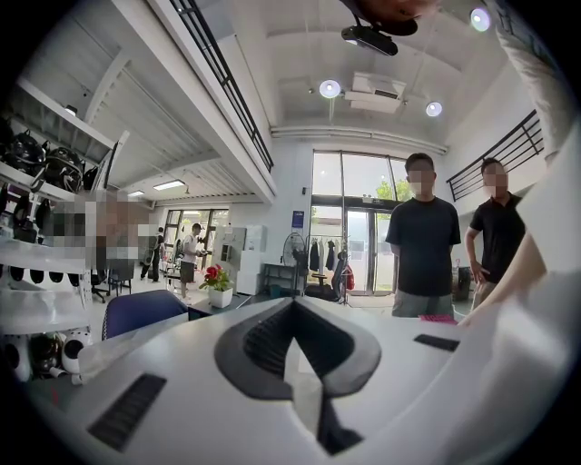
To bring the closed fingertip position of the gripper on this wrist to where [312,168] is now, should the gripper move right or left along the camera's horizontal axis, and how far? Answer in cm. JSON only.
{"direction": "right", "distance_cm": 62.3}

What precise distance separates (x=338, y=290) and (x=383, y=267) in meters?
2.323

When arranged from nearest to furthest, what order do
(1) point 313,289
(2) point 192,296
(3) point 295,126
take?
(1) point 313,289
(2) point 192,296
(3) point 295,126

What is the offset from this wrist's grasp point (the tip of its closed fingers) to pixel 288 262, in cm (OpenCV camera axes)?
(-9.5, 70.3, 317.7)

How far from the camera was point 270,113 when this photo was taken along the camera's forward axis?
324.8 cm

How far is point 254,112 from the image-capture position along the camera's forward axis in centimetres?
268.4

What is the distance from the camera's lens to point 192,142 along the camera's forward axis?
170.5 centimetres

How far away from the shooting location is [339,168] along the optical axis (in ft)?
12.994

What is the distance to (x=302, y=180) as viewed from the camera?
376.4 cm

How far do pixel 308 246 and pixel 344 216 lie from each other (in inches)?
53.19

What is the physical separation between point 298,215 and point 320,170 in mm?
1705

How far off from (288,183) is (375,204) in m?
2.661

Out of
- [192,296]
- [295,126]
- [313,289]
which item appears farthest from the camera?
[295,126]

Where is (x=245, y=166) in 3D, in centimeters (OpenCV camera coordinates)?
(-78.5, -111.1, 213.6)

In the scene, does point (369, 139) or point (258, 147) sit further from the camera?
point (369, 139)

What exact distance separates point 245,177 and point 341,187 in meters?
2.762

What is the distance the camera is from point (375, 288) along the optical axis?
11.010 ft

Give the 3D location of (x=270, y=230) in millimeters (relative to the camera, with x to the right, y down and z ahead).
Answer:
(-546, -45, 3561)

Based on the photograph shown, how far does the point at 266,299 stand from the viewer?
2.688m

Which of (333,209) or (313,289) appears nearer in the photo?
(313,289)

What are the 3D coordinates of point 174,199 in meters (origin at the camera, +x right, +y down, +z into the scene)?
(-4.284, -1.197, 4.056)

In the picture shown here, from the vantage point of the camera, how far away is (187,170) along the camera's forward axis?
8.099ft

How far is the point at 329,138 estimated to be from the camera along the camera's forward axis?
3890 mm

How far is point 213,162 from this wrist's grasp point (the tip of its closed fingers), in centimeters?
270.1

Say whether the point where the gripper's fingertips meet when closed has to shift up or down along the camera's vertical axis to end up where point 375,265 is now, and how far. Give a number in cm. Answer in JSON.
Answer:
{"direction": "down", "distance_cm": 90.0}

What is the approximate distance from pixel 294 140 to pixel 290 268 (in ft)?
13.178

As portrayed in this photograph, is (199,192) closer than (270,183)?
No
